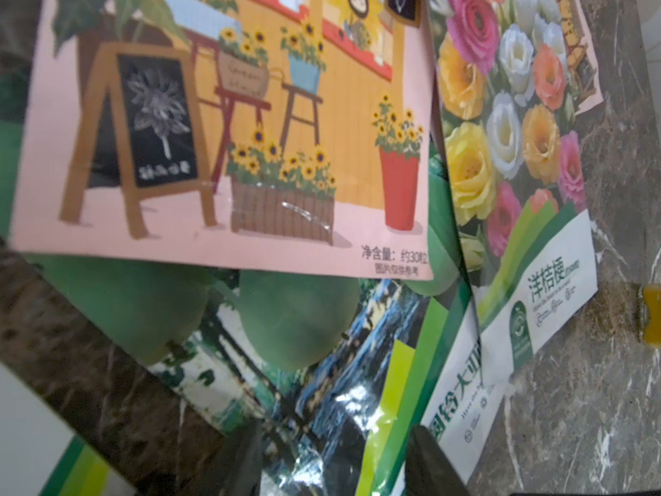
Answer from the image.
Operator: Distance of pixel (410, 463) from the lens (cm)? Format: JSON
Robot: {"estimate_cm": 8.8}
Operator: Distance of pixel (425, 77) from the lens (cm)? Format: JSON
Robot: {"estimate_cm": 13.2}
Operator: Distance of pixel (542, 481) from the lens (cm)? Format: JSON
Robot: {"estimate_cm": 18.9}
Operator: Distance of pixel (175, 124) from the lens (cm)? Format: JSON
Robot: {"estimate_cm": 8.2}
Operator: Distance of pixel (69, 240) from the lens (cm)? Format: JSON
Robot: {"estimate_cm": 7.0}
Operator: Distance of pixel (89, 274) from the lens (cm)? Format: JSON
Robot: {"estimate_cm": 8.0}
